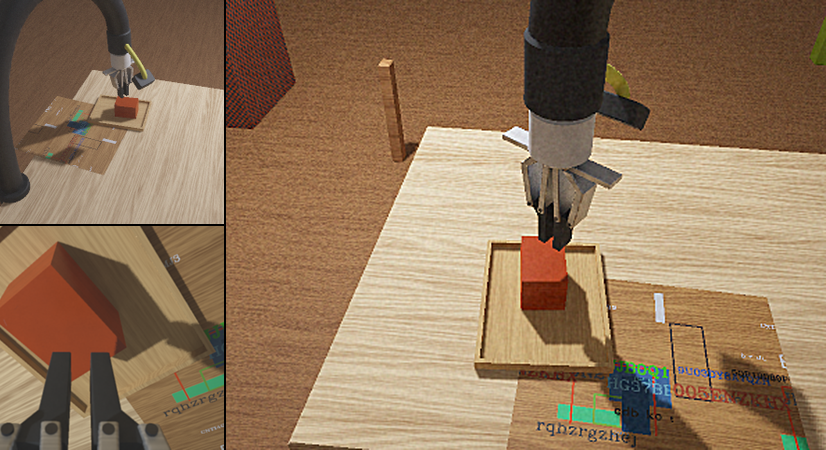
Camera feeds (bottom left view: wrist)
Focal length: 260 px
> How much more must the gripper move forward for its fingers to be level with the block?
The gripper's remaining advance to be level with the block is 3.4 cm.
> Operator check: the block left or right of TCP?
Compared with the jaws, the block is off to the left.
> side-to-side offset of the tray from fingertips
The side-to-side move that centers the gripper on the tray is 2.4 cm to the right.
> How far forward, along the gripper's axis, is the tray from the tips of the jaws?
Along the gripper's pointing direction, the tray lies ahead of the fingertips by 8.2 cm.
